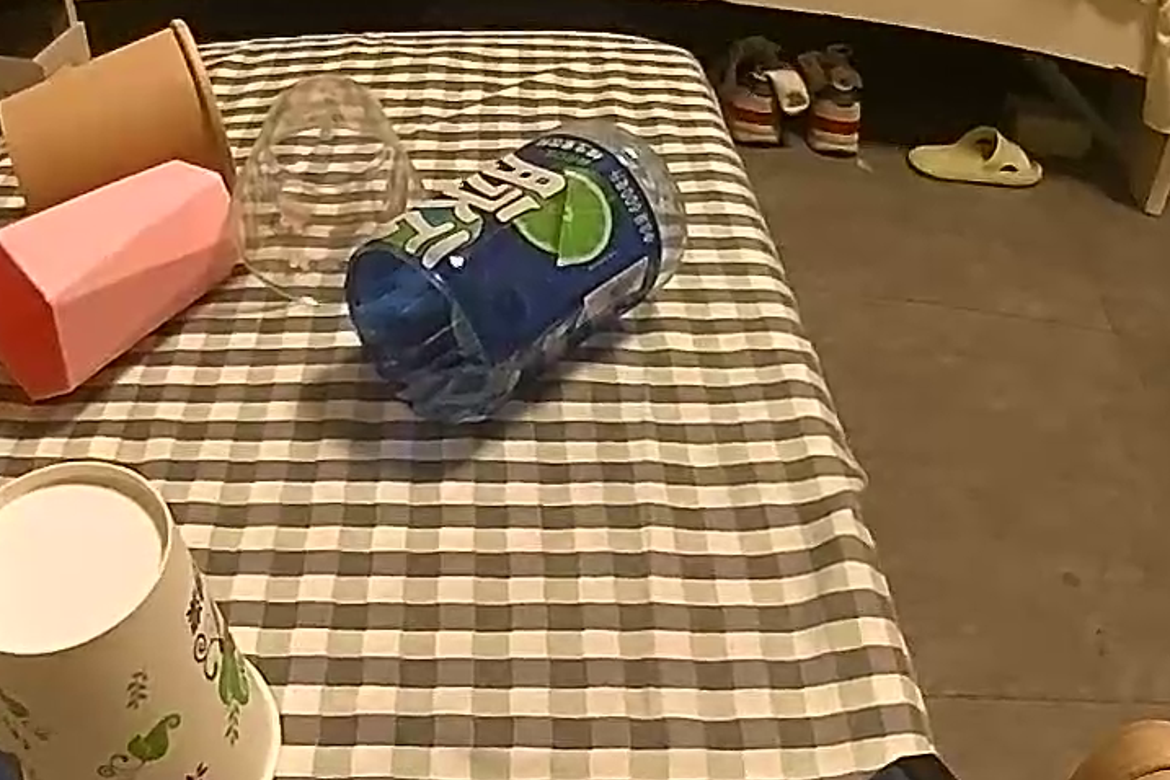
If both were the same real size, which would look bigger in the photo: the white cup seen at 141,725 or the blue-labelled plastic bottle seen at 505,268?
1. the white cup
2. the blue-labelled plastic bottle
1
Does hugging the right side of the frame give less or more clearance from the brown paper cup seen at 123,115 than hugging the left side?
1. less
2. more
2
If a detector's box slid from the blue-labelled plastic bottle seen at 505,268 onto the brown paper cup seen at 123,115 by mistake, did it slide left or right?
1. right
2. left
2
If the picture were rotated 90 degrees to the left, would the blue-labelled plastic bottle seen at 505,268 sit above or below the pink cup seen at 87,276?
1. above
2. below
1
